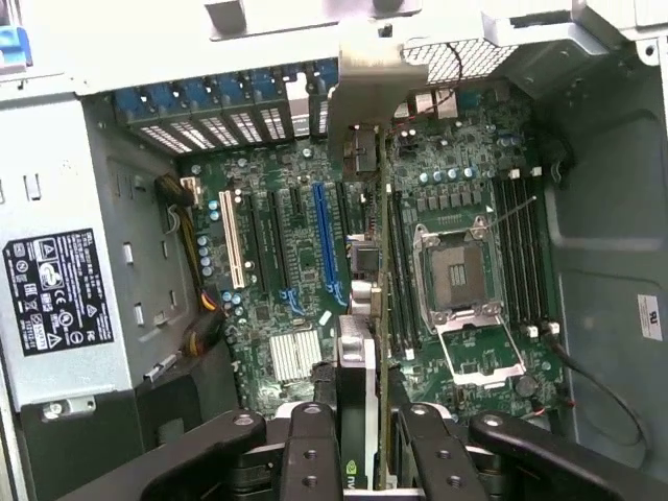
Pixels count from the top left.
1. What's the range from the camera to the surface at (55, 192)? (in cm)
About 22.3 cm from the camera.
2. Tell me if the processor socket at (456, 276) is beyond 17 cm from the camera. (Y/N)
Y.
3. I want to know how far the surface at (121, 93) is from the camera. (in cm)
Its depth is about 24.3 cm.
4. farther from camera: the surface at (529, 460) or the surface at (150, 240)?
That would be the surface at (150, 240).
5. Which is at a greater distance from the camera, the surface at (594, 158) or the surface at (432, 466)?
I'd go with the surface at (594, 158).
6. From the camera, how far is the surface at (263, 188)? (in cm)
Close to 37.3 cm.
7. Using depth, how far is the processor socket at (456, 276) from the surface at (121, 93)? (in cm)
I'd say 30.1 cm.
